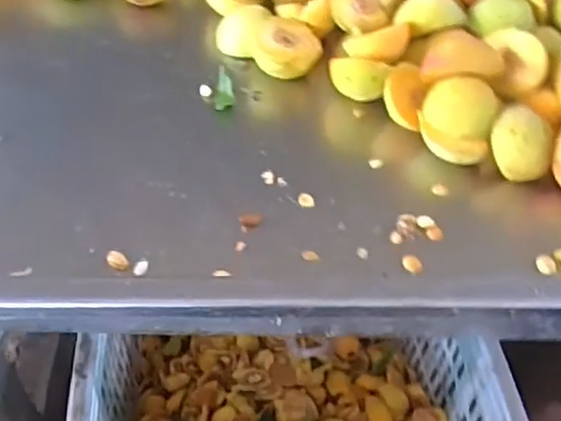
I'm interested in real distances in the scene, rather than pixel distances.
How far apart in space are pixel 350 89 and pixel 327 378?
33.2 centimetres

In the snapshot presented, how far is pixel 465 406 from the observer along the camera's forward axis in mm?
619

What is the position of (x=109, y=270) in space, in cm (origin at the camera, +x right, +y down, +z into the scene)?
(-12.0, 4.2, 45.2)

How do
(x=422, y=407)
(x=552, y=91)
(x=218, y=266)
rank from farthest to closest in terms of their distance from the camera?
(x=422, y=407) → (x=552, y=91) → (x=218, y=266)

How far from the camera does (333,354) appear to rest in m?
0.75

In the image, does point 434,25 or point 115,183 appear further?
point 434,25

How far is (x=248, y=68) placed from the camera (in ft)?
2.06

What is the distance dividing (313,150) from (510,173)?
16.3cm

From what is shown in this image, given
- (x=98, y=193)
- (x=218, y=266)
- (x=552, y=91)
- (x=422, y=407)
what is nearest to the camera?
(x=218, y=266)

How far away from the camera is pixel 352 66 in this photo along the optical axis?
562 mm

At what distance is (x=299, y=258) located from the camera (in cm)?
46.9

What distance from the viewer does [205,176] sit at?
522 millimetres

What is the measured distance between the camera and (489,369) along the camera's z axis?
22.18 inches

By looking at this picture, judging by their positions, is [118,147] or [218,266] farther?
[118,147]

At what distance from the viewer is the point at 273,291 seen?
42.1cm

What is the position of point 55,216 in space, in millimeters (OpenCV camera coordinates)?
(-171, 4, 489)

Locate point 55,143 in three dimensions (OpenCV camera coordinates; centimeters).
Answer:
(-18.8, -5.6, 53.7)

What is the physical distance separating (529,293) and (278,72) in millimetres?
306

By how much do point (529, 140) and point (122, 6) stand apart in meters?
0.44

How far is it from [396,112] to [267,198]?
0.464ft

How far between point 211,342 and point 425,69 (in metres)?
0.42

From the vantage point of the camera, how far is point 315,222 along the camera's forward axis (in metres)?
0.50

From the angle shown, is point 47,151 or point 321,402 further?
point 321,402
